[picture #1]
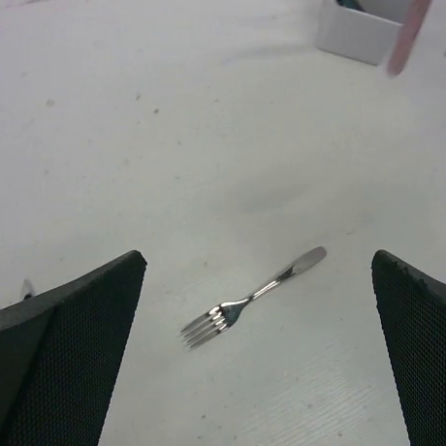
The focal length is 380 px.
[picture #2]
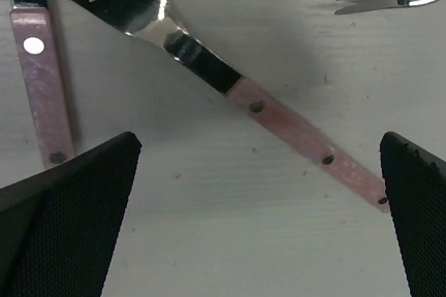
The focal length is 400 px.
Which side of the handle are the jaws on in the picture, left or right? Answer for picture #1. left
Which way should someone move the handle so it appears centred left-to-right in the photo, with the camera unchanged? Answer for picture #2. right
